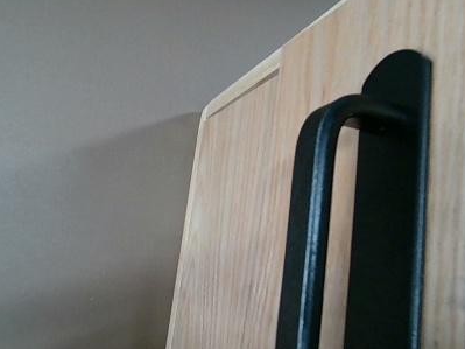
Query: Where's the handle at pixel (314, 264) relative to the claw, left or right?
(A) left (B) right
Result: B
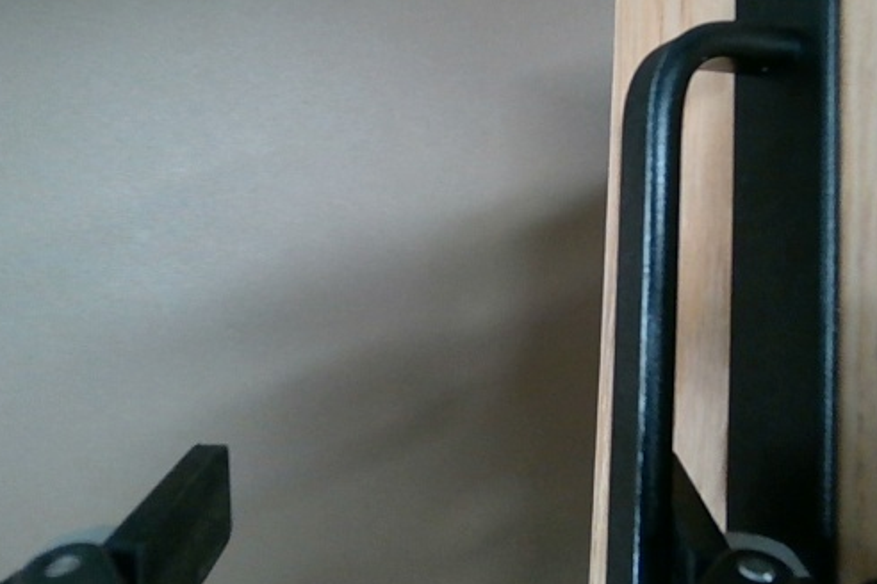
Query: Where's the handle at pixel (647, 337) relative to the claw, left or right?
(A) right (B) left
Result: A
